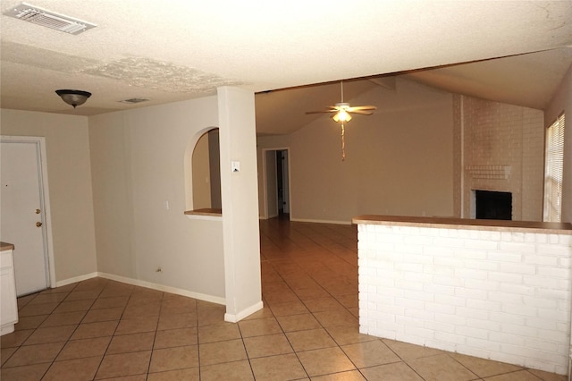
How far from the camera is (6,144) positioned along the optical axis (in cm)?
472

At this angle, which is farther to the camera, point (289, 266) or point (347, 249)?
point (347, 249)

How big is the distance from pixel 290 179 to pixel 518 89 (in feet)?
21.9

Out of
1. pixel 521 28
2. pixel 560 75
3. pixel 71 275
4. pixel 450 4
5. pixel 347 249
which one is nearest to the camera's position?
pixel 450 4

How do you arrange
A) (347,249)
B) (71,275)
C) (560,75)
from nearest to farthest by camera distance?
(560,75) < (71,275) < (347,249)

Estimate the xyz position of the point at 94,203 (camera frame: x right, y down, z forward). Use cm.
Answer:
(-280, 19, 555)

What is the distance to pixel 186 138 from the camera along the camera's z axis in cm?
434

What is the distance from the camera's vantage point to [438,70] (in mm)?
5094

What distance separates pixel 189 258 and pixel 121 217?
1.40 meters

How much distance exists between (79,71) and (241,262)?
220 centimetres

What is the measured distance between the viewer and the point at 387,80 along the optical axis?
847cm

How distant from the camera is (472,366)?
111 inches

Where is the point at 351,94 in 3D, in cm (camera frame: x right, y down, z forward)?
(153, -224, 887)

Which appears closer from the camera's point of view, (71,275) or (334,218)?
(71,275)

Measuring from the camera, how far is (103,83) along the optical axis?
3.37 metres

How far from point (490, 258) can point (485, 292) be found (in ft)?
0.88

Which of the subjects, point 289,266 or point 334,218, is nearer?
point 289,266

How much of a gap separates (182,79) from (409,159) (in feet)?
21.0

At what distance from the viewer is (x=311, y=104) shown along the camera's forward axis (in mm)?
8422

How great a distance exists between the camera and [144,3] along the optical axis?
1.73 meters

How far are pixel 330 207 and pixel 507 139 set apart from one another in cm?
456

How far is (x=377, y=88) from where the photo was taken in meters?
8.92

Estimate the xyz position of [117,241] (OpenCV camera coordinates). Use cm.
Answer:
(-233, 70, 527)
